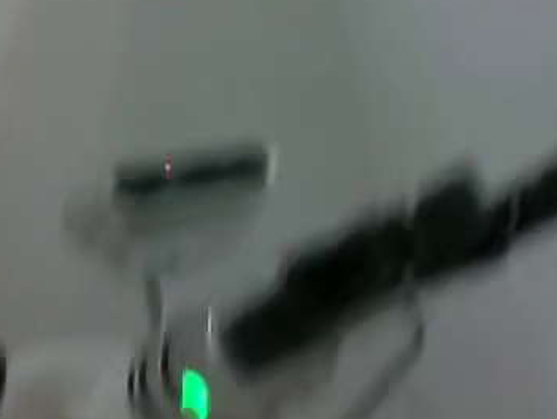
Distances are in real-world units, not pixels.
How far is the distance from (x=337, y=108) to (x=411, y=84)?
6.1cm

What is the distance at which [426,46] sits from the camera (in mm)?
686

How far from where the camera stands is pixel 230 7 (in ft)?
2.34

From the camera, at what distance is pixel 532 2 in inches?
23.72

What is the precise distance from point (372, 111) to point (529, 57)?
6.45 inches

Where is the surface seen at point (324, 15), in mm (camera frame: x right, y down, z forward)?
(34, -146, 712)

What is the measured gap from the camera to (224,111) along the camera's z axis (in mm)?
737

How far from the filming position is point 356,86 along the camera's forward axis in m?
0.74

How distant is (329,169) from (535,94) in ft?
0.60

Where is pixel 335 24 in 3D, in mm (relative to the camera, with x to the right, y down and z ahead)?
(43, -139, 714)

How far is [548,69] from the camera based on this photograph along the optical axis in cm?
60.8

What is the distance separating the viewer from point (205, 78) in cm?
73.0

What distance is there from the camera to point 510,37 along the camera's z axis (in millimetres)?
624

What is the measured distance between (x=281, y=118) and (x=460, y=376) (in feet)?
0.83

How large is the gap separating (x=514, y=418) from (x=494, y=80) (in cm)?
26.7

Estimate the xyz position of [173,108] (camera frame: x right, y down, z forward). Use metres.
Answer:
(-0.080, -0.077, 0.738)

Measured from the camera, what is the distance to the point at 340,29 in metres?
0.72

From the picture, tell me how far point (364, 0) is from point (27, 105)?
26.7 centimetres
